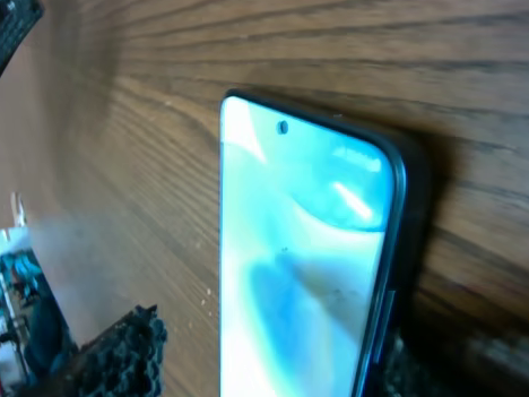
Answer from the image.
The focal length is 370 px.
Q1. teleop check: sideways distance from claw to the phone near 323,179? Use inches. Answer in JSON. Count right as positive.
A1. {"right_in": 0.5}

